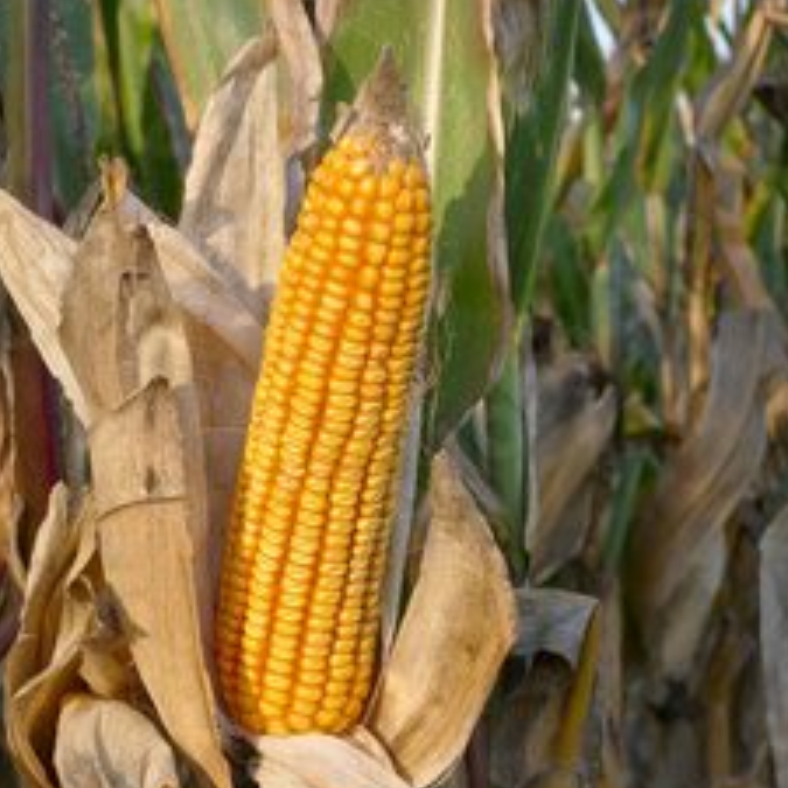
1. Does the corn cob at pixel x=330, y=432 measure wider than 0.67 in across?
Yep.
2. Okay, and how long is the corn cob at pixel x=330, y=432?
7.6 in.
3. For this image, determine the depth of the corn cob at pixel x=330, y=432.
24.9 in.
